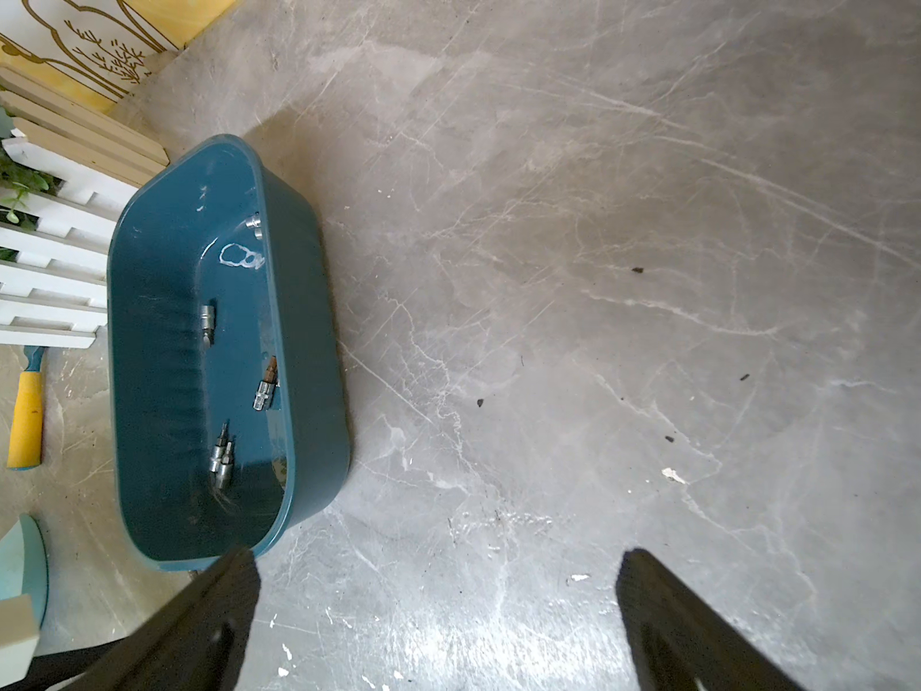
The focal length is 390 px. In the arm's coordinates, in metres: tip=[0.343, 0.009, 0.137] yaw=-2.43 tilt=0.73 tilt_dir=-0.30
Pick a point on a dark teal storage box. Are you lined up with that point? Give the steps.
Dark teal storage box: at (186, 257)
Spot straight below the gripper: (534, 478)
Gap right in the image ≈ -0.283 m
Gap up in the image ≈ 0.151 m
Image right, in the arm's axes = (cos(yaw), sin(yaw)) = (cos(-2.43), sin(-2.43)) = (-0.757, -0.653)
Image up, in the arm's axes = (-sin(yaw), cos(yaw)) = (0.653, -0.757)
Move = gap right × image right + gap up × image up = -0.283 × (-0.757, -0.653) + 0.151 × (0.653, -0.757) = (0.313, 0.070) m
New position = tip + move = (0.343, 0.009) + (0.313, 0.070) = (0.656, 0.079) m
Distance to move = √(0.313² + 0.070²) = 0.321 m
Lined up (within 0.02 m)? 0.321 ≥ 0.02, so no
